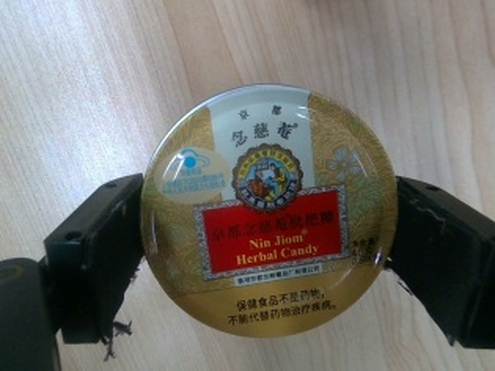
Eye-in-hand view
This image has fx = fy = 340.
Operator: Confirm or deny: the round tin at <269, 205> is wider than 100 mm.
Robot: No
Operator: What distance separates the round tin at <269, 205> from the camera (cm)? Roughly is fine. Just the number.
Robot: 8
